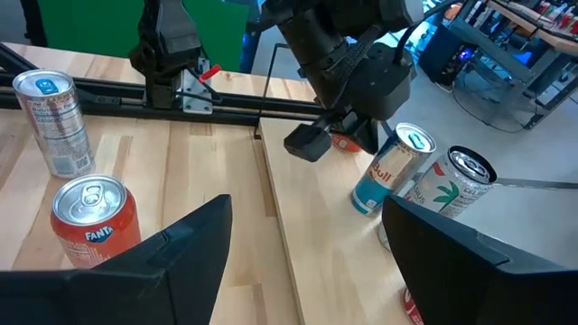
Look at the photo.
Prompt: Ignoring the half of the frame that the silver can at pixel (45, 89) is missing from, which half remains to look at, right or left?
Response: left

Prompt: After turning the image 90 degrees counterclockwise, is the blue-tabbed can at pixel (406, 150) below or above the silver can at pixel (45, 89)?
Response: above

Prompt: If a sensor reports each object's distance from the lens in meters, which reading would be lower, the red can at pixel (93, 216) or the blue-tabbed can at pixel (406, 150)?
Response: the red can

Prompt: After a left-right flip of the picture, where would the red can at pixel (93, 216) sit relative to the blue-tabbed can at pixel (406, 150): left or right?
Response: right

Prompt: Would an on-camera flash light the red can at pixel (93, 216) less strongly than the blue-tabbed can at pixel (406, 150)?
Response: no

